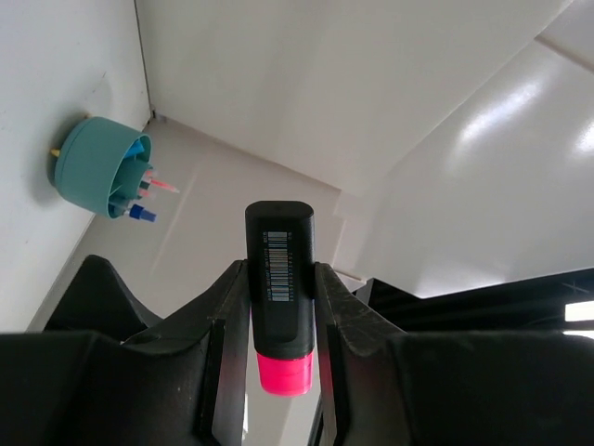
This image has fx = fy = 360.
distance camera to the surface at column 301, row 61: 0.623 metres
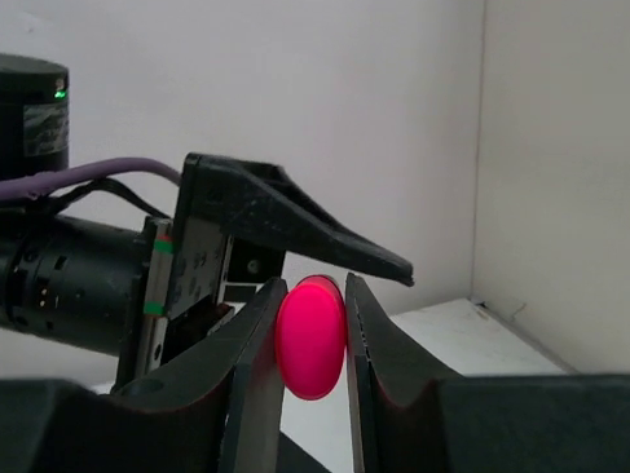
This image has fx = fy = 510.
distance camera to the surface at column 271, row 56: 0.653 metres
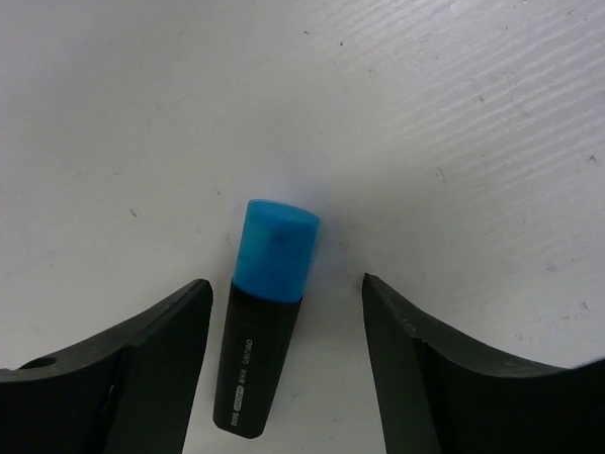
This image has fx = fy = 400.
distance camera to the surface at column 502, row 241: 0.136 metres
